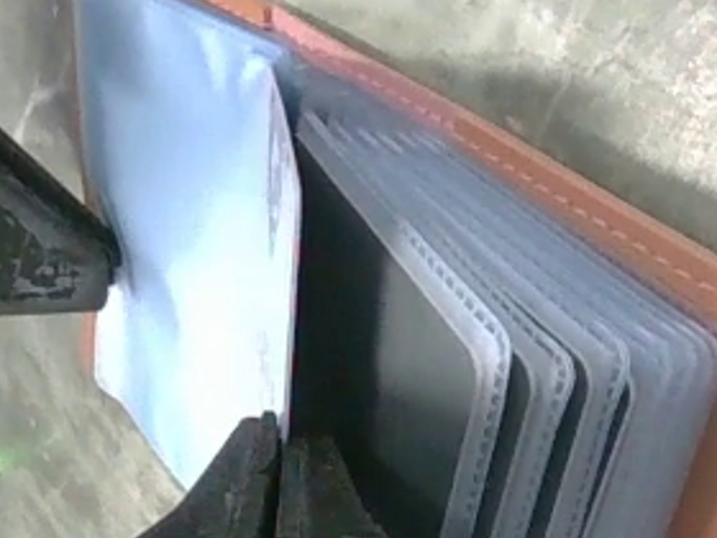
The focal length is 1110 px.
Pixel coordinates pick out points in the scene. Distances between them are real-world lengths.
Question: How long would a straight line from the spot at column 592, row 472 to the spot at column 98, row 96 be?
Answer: I'd say 130 mm.

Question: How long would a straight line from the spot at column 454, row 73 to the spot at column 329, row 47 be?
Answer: I'd say 24 mm.

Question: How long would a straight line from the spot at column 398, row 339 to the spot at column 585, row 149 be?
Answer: I'd say 31 mm.

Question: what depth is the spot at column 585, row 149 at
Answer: Around 131 mm.

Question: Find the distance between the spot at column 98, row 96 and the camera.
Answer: It's roughly 208 mm from the lens.

